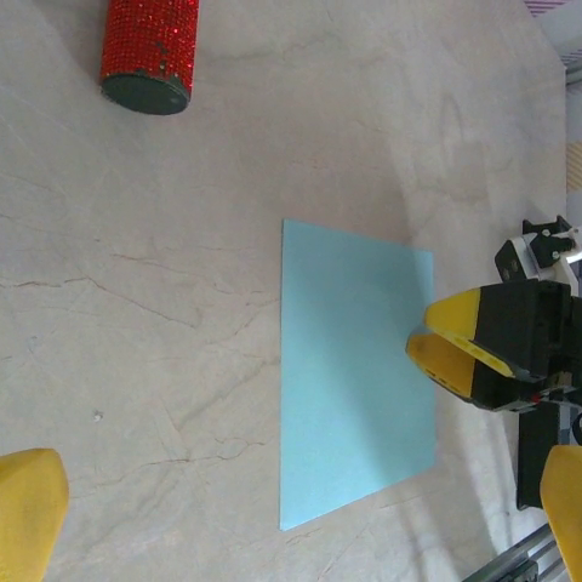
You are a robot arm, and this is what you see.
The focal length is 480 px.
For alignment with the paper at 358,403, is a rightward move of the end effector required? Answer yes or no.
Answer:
Yes
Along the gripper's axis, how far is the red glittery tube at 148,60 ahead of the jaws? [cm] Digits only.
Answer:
14.9
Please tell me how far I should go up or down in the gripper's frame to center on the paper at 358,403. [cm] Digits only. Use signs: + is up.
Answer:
-15.0
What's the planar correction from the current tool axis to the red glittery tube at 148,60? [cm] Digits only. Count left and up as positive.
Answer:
[6.2, 7.3]
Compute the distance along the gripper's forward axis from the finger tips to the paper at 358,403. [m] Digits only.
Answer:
0.206
